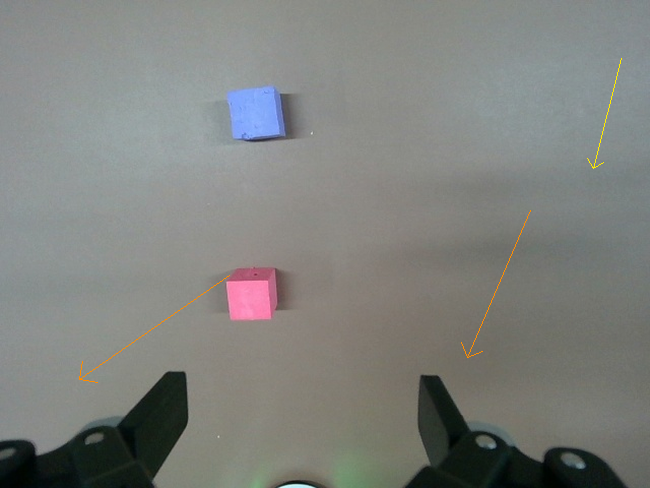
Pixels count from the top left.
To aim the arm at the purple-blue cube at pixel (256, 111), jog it 8.1 centimeters to the left and 20.5 centimeters up.
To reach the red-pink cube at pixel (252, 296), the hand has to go left.
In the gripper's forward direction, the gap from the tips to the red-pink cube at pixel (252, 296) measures 38.8 centimeters.
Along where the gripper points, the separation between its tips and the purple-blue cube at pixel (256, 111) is 34.9 centimeters.
